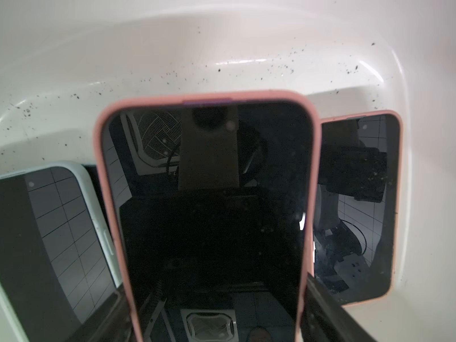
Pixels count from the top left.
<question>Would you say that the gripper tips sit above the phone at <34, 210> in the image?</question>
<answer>no</answer>
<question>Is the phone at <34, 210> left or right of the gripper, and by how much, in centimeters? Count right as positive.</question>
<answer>-11</answer>
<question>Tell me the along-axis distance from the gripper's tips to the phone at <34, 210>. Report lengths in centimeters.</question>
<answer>3</answer>
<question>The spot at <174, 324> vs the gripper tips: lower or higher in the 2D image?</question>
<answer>lower</answer>
